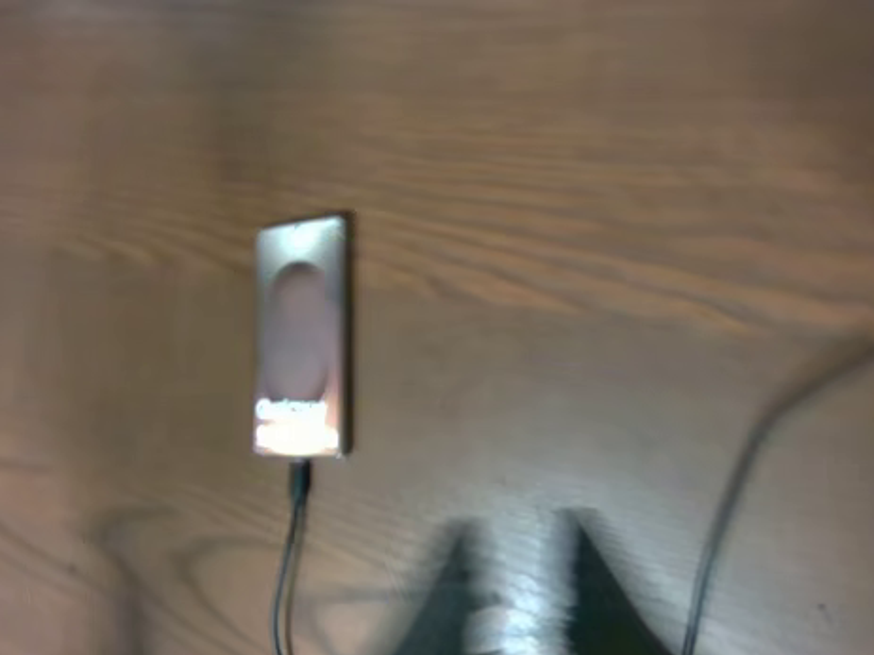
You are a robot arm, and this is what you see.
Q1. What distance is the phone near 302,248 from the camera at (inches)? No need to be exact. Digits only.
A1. 16

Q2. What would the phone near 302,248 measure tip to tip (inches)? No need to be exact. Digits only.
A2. 6

